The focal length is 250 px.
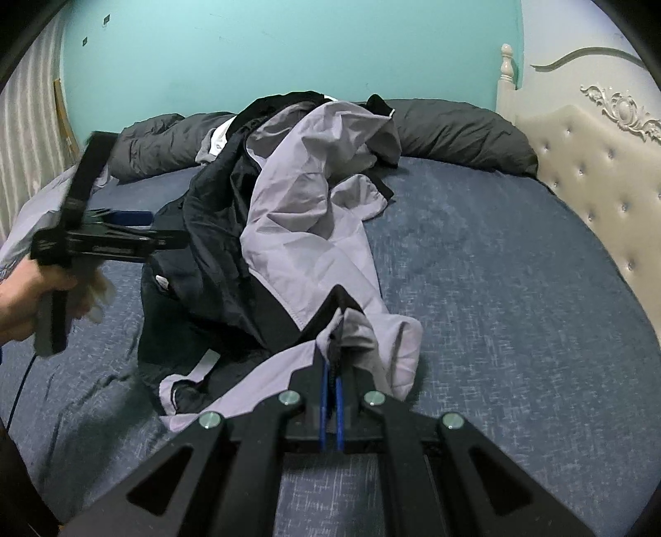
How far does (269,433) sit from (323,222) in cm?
36.8

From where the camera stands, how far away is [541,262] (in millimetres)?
362

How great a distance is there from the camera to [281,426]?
71 millimetres

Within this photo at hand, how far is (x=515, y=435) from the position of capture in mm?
186

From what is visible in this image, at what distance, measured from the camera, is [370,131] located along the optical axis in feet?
1.74

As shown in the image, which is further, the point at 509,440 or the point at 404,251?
the point at 404,251

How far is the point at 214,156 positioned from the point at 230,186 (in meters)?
0.30

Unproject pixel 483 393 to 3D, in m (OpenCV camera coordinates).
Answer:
(0.173, 0.128, 0.232)

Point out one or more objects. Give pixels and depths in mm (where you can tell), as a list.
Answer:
- bed [496, 310]: 312 mm
- jacket [289, 231]

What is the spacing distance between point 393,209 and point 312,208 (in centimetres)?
20.5

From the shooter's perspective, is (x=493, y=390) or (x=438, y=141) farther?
(x=438, y=141)

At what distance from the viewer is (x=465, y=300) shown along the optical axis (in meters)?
0.33

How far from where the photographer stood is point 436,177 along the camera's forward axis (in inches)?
24.12

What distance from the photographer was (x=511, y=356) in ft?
0.85

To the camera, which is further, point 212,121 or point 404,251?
point 212,121

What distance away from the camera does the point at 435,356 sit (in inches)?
10.78

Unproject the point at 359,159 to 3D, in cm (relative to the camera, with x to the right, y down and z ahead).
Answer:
(6.9, -29.5, 56.9)

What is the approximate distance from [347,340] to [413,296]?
25.0cm
